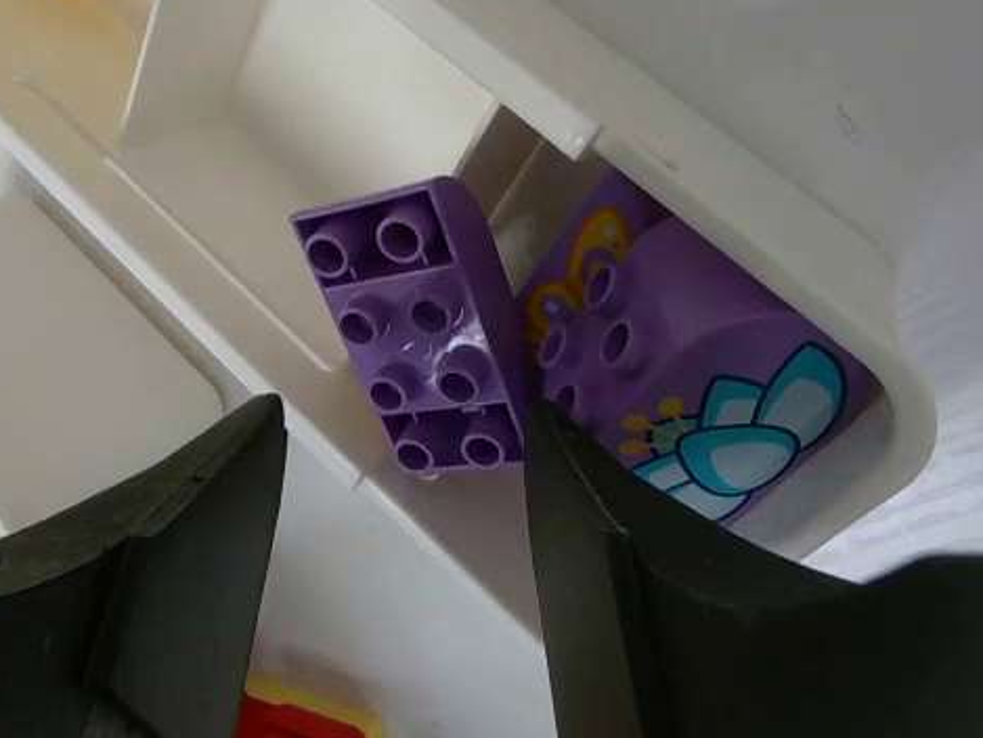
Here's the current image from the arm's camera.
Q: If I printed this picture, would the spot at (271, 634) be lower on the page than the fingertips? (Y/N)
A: Y.
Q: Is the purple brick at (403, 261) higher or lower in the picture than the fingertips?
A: Higher.
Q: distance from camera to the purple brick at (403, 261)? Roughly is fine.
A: 0.15 m.
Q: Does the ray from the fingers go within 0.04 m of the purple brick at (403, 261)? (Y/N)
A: Y.
